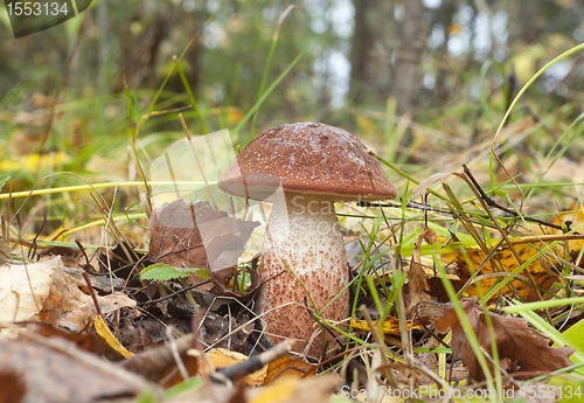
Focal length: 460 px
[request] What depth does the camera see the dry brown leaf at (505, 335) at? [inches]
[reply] 6.5 in
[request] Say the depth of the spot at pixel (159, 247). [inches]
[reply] 8.9 in
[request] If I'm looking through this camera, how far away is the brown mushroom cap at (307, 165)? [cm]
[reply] 20.9 cm
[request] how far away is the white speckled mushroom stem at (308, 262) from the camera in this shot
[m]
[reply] 0.239 m
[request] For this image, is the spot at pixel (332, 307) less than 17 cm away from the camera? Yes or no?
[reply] No
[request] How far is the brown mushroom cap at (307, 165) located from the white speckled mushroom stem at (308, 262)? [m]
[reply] 0.057 m
